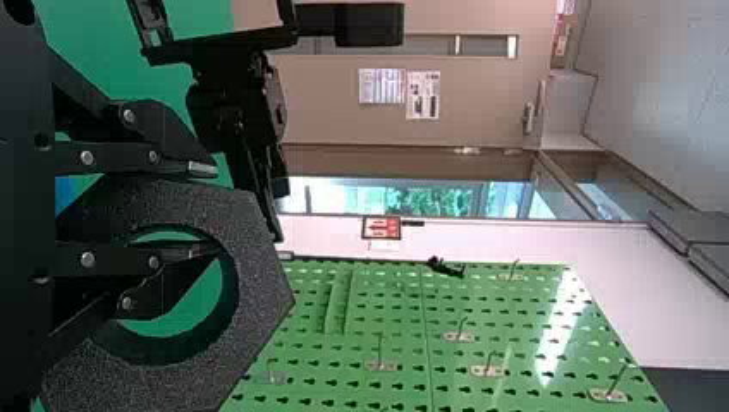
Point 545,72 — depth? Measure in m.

2.32 m.

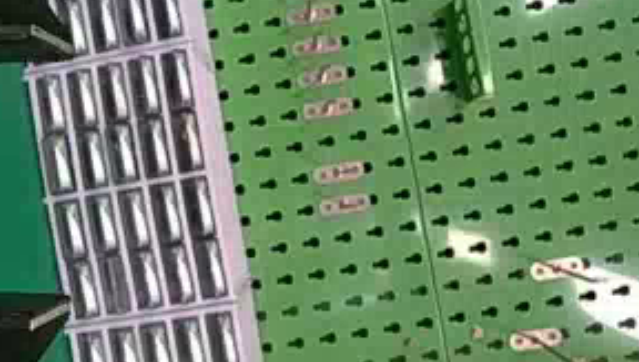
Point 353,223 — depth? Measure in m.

0.75 m.

